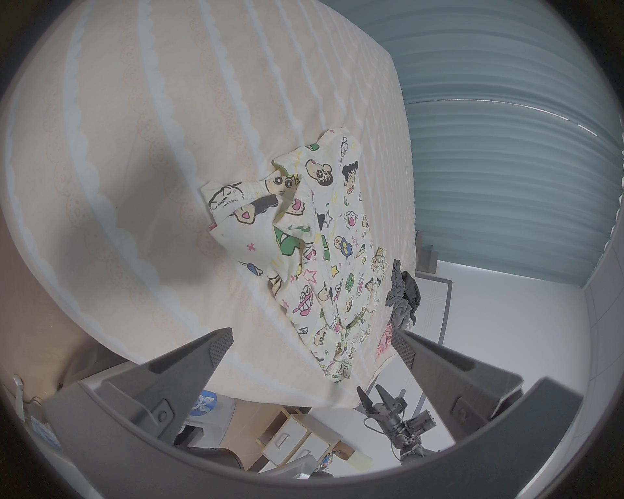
Does the spot at (212, 264) sit beyond the 21 centimetres mark from the camera? (yes/no)
no

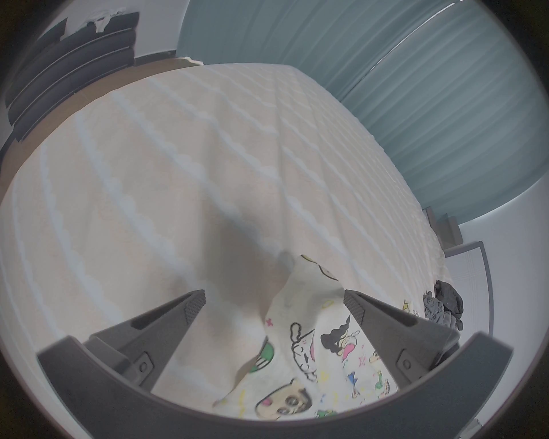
Does the spot at (177, 185) sit beyond the 30 centimetres mark from the camera? (yes/no)
no

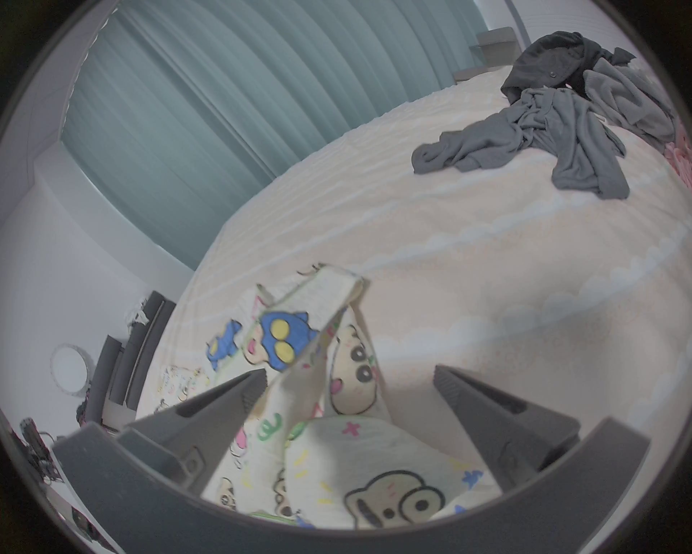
Does the spot at (401, 161) sit beyond the 12 centimetres mark from the camera? (yes/no)
yes

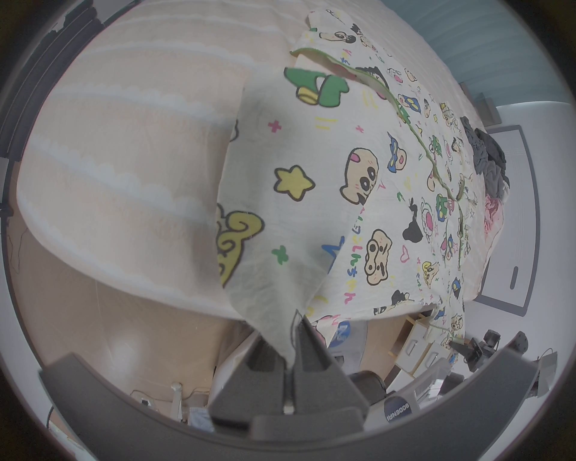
Does the spot at (160, 263) sit beyond the 4.9 centimetres mark from the camera? (yes/no)
yes

